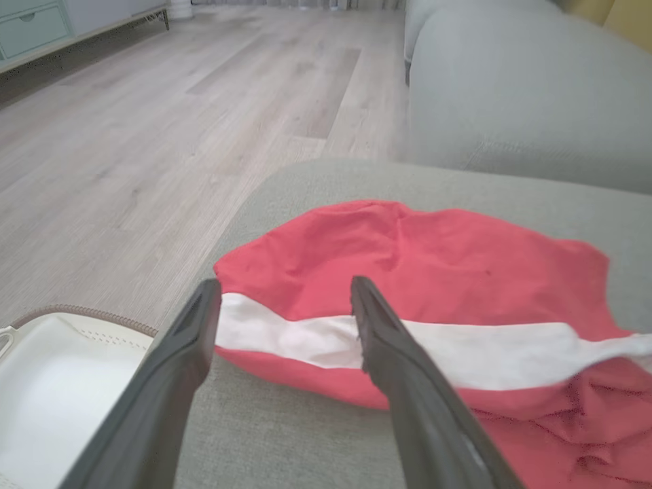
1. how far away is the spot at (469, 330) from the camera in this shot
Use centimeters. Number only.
18.3
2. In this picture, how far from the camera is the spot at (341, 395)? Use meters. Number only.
0.169
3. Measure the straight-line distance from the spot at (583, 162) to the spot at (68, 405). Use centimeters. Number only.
80.3
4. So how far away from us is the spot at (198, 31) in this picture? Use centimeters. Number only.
235.9
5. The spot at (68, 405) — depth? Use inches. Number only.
16.2
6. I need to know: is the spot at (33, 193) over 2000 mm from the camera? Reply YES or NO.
NO
